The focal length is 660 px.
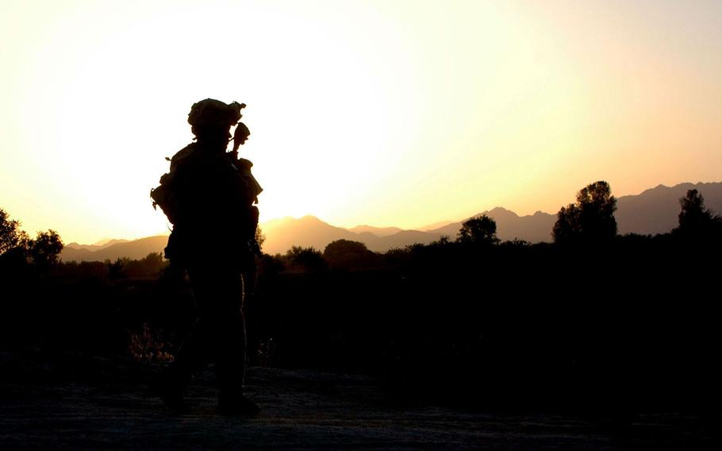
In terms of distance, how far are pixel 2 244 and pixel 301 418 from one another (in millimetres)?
65637

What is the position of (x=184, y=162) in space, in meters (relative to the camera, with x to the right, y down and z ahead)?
(-1.19, -0.42, 4.41)

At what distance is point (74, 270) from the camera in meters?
66.1

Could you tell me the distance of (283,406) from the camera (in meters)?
5.01

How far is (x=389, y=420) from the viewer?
14.3 ft

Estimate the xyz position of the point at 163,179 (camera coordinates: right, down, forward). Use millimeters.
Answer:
(-1359, -313, 4504)

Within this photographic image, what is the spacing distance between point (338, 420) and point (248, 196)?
159 centimetres

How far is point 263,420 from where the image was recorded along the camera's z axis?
3768mm

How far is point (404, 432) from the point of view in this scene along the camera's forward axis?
3.47m

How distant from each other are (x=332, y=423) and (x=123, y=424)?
117 centimetres

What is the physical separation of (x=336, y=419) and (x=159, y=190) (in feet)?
6.36

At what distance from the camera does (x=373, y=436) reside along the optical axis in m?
3.22

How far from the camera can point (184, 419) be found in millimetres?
3574

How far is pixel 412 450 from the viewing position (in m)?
2.83

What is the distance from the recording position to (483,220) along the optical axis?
221 ft

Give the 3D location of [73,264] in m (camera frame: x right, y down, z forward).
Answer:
(-33.65, 4.50, 76.75)
